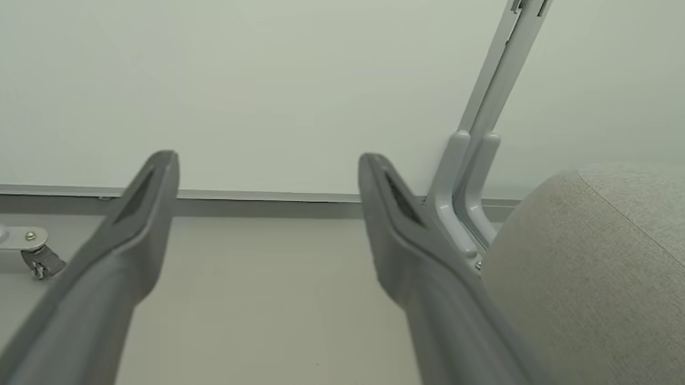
1. From the camera's point of view, which is nearer: pixel 649,359 or pixel 85,104?
Options: pixel 649,359 | pixel 85,104
pixel 649,359
2. How far from pixel 566,0 is pixel 388,354?
Options: 64.4 centimetres | 103.0 centimetres
64.4 centimetres
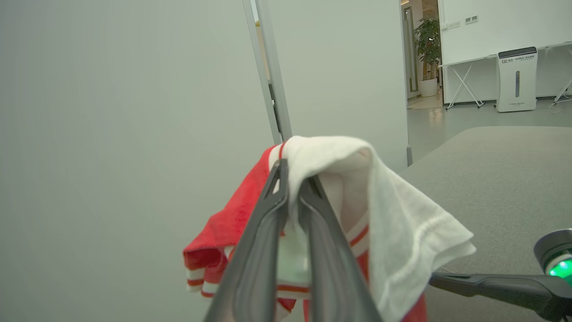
3. From the camera's point of view, which is nearer: pixel 91,258 or pixel 462,102?
Options: pixel 91,258 | pixel 462,102
pixel 91,258
4. How far from pixel 91,258 is pixel 516,86?
Options: 1186.7 centimetres | 386.4 centimetres | 677.1 centimetres | 220.5 centimetres
386.4 centimetres
